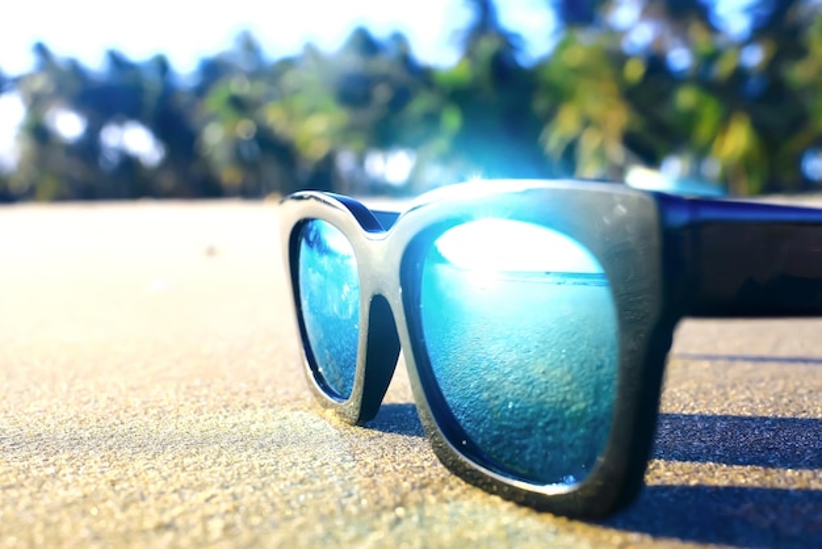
What's the distance from my viewpoint to the blue mirrored lens at (523, 348) (centimeters)? Tell me briefly. Looks like 23.9 centimeters.
Which is nearer to us in this shot, the point at (691, 284) or the point at (377, 280)? Answer in a sentence. The closer one is the point at (691, 284).
Does the point at (648, 244) lie beyond 30 centimeters of the camera? Write 1 for yes and 0 for no. 0
The point at (700, 210) is how far from the camera (centimeters)? Answer in a sentence. It's 19.3 centimeters away.
Give the 3D distance separating the blue mirrored lens at (523, 348) and the point at (691, 284). I need it in centimeters. Answer in a sentence. The distance is about 5.2 centimeters.
What is the direct line distance between the point at (377, 280) and the point at (648, 244) (centimeters)? Tell me briefly. Looks like 7.2 centimeters.
